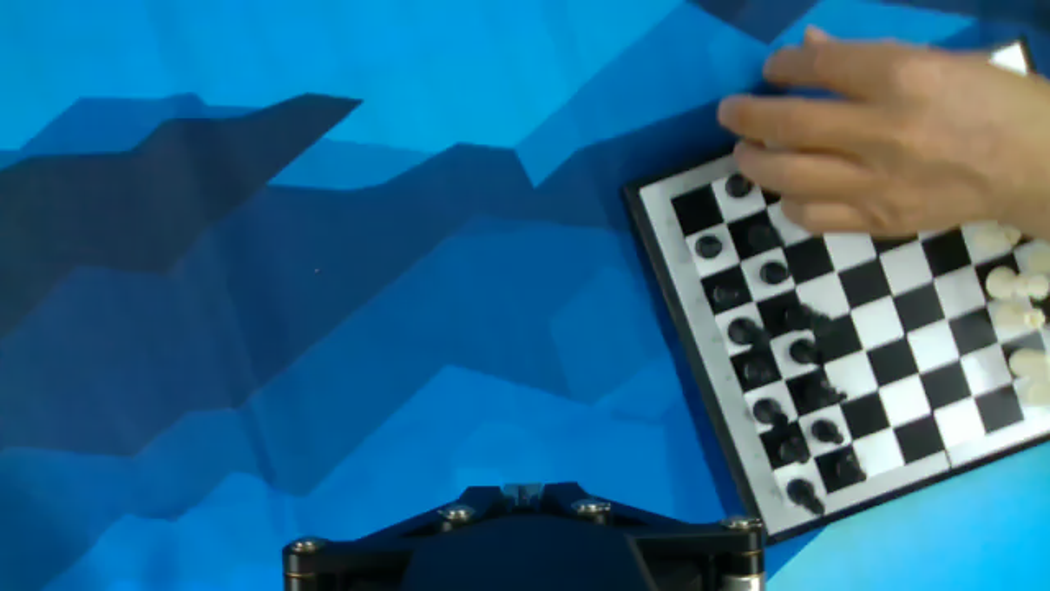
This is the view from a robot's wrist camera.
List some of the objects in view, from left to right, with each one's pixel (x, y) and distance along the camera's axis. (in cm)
1. black chess piece: [707, 247], 38.7 cm
2. black chess piece: [721, 296], 38.8 cm
3. black chess piece: [737, 184], 38.5 cm
4. black chess piece: [745, 330], 38.8 cm
5. black chess piece: [755, 371], 38.9 cm
6. black chess piece: [762, 237], 38.5 cm
7. black chess piece: [765, 411], 39.0 cm
8. black chess piece: [773, 273], 38.7 cm
9. black chess piece: [793, 448], 39.0 cm
10. black chess piece: [796, 317], 38.6 cm
11. black chess piece: [799, 491], 39.1 cm
12. black chess piece: [803, 350], 38.6 cm
13. black chess piece: [819, 393], 38.8 cm
14. black chess piece: [824, 430], 38.9 cm
15. black and white chessboard: [839, 376], 39.0 cm
16. black chess piece: [849, 470], 39.1 cm
17. white chess piece: [1001, 283], 38.3 cm

